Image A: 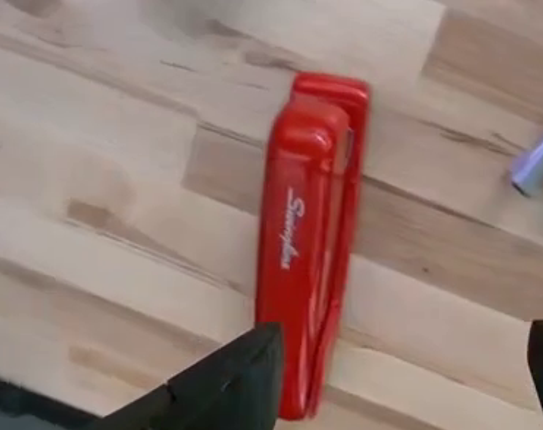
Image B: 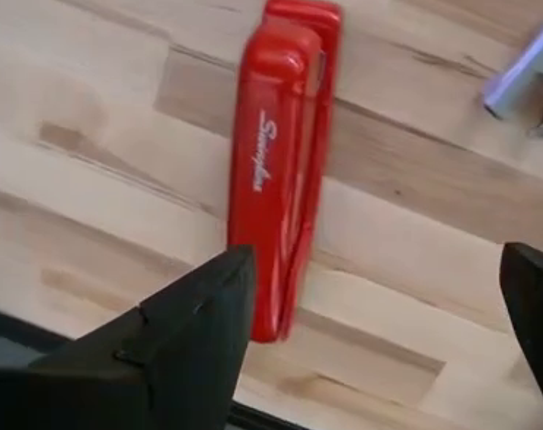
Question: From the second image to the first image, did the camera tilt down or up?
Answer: up

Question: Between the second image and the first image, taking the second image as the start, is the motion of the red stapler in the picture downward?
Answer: yes

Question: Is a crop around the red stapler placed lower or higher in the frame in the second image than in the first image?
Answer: higher

